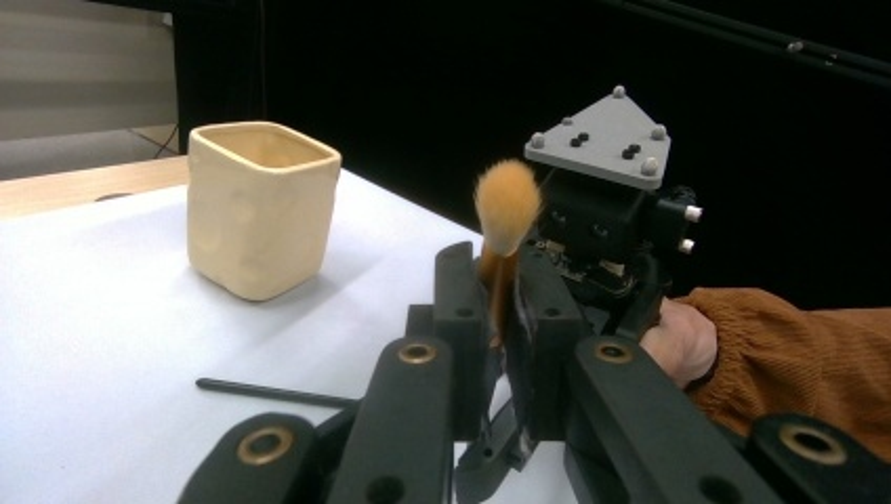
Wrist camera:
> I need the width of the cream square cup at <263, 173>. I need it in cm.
9.9 cm
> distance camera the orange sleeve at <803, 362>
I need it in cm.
26.3 cm
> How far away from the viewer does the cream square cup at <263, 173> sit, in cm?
28.4 cm
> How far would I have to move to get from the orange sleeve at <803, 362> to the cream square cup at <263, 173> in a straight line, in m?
0.343 m
